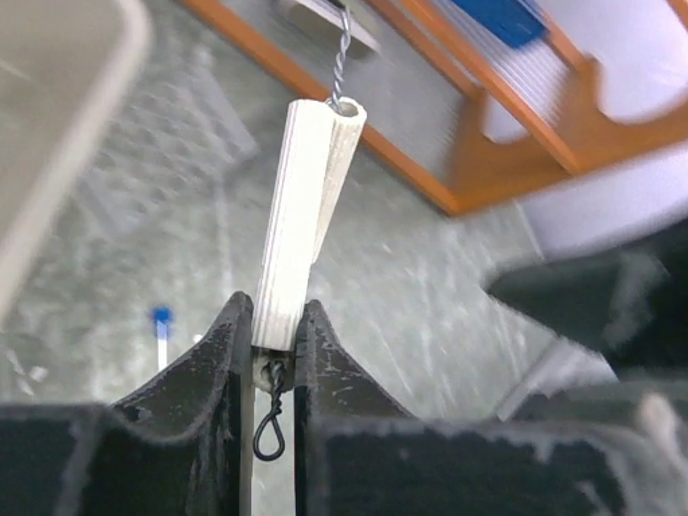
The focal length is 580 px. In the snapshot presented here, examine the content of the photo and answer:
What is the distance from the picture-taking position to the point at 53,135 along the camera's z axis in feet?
0.93

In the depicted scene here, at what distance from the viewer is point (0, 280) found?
21.1 cm

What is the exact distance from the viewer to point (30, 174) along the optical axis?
271 millimetres

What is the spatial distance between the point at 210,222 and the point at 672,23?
534mm

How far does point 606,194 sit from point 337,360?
725 millimetres

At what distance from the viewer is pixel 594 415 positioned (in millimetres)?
180

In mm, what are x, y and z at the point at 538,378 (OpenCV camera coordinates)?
(222, 138, 686)

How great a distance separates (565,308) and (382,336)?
0.31m

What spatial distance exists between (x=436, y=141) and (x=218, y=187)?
0.30 metres

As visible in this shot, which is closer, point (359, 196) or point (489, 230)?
point (359, 196)

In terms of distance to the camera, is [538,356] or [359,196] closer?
[359,196]

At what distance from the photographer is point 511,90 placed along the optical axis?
1.572ft

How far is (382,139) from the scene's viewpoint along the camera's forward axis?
571 mm

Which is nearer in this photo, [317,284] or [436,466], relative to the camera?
[436,466]

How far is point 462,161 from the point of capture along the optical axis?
25.51 inches

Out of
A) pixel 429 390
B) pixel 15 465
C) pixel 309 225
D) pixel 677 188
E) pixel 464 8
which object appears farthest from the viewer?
pixel 677 188

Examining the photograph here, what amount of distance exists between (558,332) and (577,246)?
0.58m

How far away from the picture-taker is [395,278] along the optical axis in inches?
22.55

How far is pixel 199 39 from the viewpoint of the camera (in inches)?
18.74

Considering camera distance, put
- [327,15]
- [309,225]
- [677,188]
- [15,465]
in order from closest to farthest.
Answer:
[15,465] → [309,225] → [327,15] → [677,188]

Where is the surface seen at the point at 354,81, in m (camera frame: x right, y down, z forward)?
(0.010, -0.181, 0.590)

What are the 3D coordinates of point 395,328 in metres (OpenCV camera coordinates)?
(0.048, 0.066, 0.558)

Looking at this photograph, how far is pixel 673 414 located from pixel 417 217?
44.2 cm
